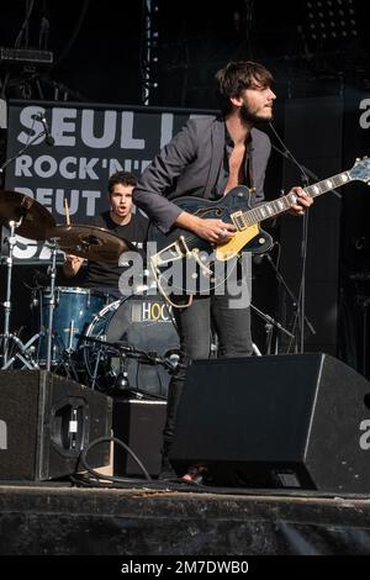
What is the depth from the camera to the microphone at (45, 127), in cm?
696.7
